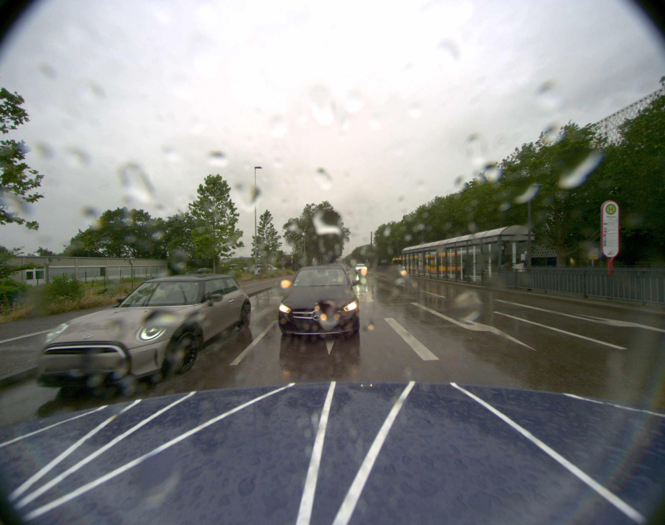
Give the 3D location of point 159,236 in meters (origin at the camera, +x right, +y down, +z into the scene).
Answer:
(-42.34, -6.92, 56.64)

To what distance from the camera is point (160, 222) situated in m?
57.3

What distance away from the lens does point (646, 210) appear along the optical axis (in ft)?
81.8

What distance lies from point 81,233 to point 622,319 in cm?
8452

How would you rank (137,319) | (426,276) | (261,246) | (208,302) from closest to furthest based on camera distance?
(137,319) → (208,302) → (426,276) → (261,246)

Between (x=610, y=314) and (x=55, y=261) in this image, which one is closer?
(x=610, y=314)

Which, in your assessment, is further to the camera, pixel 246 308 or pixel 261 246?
pixel 261 246

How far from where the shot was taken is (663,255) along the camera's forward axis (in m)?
34.1

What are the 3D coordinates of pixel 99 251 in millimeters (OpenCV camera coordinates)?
(-59231, -3517, 59160)

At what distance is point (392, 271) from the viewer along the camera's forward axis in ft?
108

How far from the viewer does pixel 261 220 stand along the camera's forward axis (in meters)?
30.0

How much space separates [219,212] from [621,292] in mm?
21979

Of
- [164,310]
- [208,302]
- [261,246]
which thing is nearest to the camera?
[164,310]

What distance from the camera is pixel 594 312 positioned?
6.89 meters

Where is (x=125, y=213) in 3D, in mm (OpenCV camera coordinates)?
(-49126, -12186, 55010)

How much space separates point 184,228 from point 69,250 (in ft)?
83.6

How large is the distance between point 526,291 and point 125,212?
254ft

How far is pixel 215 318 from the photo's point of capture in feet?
14.5

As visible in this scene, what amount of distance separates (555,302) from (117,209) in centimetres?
7782

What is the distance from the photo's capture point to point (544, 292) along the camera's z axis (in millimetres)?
9243

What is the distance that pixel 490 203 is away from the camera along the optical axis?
36892mm

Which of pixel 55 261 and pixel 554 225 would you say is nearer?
pixel 55 261

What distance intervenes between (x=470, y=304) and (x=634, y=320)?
8.51 metres
